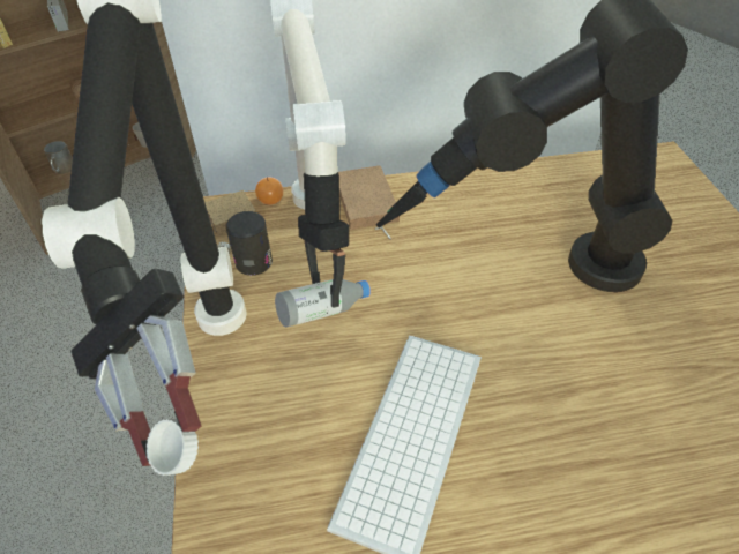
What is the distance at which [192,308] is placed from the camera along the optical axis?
1099mm

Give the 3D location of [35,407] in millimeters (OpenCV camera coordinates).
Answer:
(-1008, 395, 1764)

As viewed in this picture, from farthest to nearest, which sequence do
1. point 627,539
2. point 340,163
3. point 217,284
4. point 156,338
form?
point 340,163
point 217,284
point 627,539
point 156,338

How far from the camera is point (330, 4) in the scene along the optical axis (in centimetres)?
137.6

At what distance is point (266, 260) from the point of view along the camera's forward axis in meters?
1.141

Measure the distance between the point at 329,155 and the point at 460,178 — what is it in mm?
223

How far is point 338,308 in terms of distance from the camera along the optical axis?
3.182 feet

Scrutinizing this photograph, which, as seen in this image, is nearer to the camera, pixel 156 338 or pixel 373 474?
pixel 156 338

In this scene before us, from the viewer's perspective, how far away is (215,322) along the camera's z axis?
103.2cm

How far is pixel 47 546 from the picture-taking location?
4.902ft

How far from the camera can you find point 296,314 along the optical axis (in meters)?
0.927

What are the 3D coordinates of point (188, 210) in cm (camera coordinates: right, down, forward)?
(-26.3, -9.7, 85.2)

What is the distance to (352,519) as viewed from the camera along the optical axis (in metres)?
0.817

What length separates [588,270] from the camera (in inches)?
43.66

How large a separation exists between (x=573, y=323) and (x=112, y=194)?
800mm

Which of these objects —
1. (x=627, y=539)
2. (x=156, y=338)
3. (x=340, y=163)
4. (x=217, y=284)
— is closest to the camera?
(x=156, y=338)

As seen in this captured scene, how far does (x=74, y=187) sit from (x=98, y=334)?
0.161 metres

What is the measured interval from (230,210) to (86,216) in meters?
0.628

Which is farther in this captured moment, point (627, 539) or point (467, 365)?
point (467, 365)

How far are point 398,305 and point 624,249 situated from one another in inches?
16.33

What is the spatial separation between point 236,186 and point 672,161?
45.39 inches

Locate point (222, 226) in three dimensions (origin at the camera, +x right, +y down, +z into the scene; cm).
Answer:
(-30.7, -10.5, 121.9)
